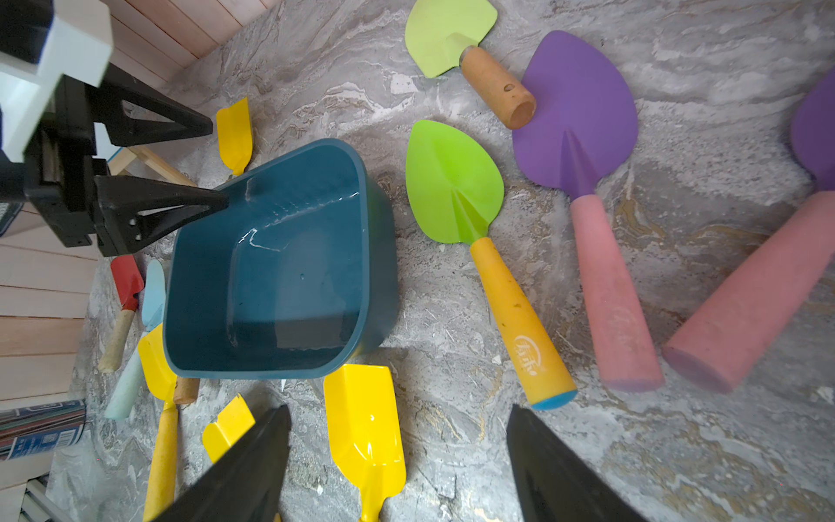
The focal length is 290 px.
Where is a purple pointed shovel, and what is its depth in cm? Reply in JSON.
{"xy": [578, 138], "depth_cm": 19.7}
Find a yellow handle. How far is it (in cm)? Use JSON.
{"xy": [546, 379], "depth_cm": 15.6}
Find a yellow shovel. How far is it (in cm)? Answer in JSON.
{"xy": [363, 425], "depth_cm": 23.3}
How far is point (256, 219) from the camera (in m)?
0.333
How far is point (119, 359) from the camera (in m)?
0.405
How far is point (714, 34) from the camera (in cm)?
17.8
